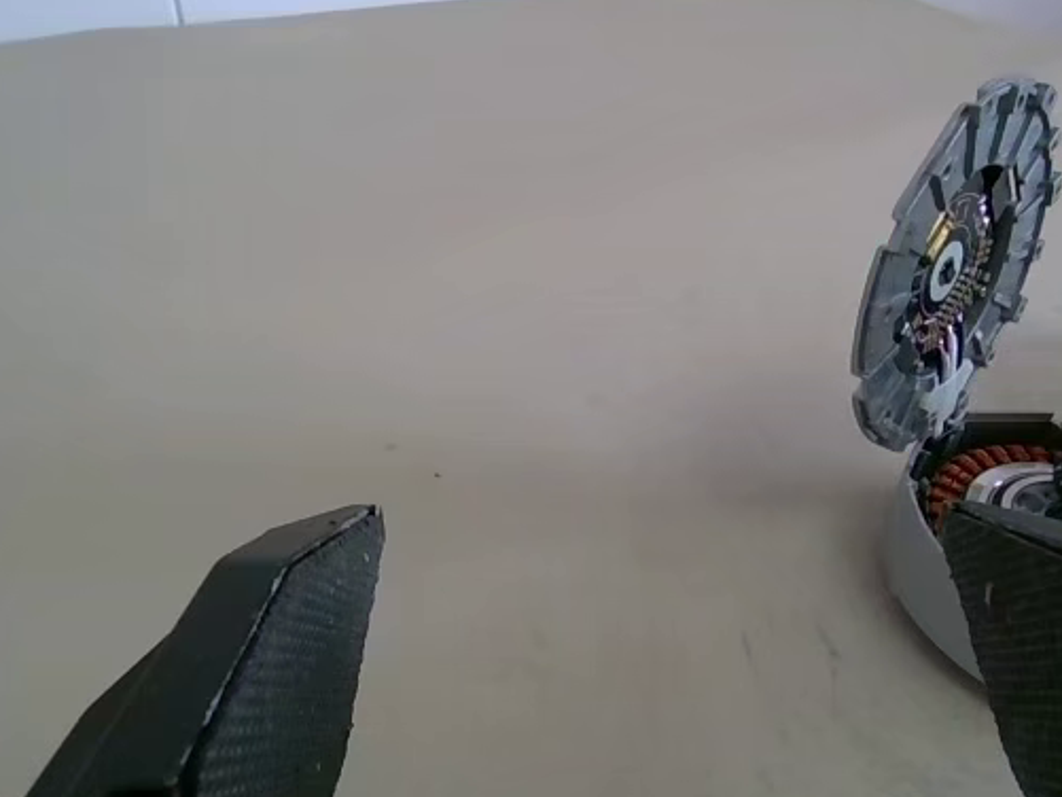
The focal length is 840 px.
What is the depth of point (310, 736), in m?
0.08
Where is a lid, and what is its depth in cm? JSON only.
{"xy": [948, 272], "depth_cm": 20.6}
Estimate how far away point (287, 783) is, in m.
0.07
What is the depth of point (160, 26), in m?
0.53
